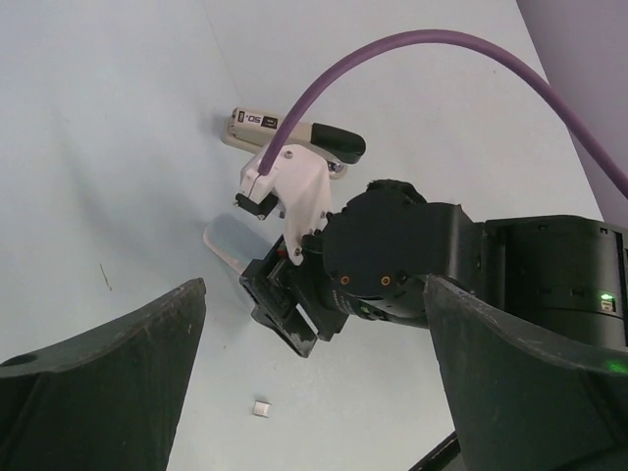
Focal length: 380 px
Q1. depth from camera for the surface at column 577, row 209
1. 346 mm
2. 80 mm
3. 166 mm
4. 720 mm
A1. 4.

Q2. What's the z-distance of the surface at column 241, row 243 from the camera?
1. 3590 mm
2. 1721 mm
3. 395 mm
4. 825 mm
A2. 3.

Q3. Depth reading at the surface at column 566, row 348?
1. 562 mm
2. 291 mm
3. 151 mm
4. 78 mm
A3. 4.

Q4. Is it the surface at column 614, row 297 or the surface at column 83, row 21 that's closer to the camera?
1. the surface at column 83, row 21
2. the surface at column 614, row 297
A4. 2.

